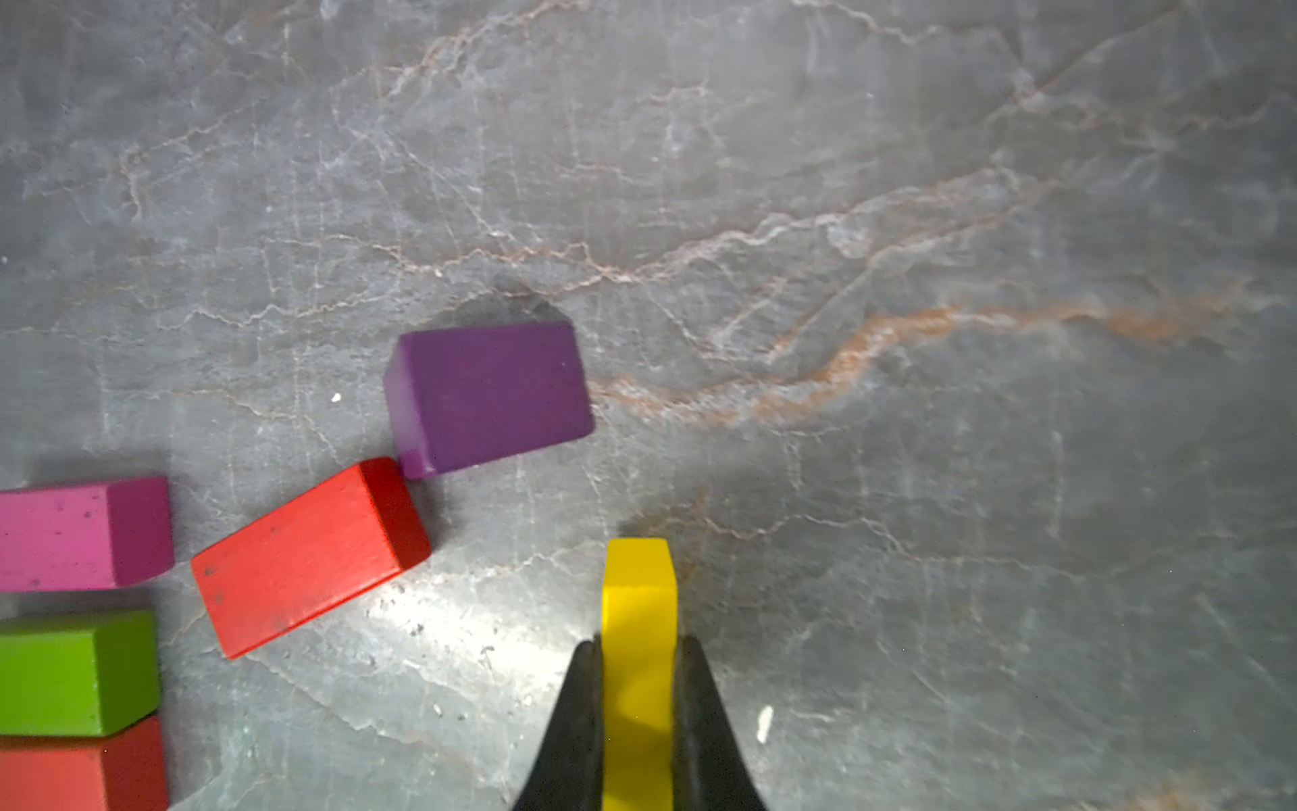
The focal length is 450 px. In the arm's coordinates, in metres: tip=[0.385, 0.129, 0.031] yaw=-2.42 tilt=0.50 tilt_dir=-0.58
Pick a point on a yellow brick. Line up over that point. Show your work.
Yellow brick: at (639, 590)
Going straight down, the gripper lands at: (637, 662)
Error right in the picture ≈ 0.002 m
Error up in the picture ≈ 0.017 m
Picture right, in the arm's axes = (cos(yaw), sin(yaw)) = (cos(-2.42), sin(-2.42)) = (-0.751, -0.661)
Picture up, in the arm's axes = (-sin(yaw), cos(yaw)) = (0.661, -0.751)
Move = error right × picture right + error up × picture up = 0.002 × (-0.751, -0.661) + 0.017 × (0.661, -0.751) = (0.010, -0.014) m
New position = tip + move = (0.385, 0.129) + (0.010, -0.014) = (0.395, 0.115) m
Length of the move = √(0.010² + (-0.014)²) = 0.017 m
Already lined up (within 0.02 m)? 0.017 < 0.02, so yes
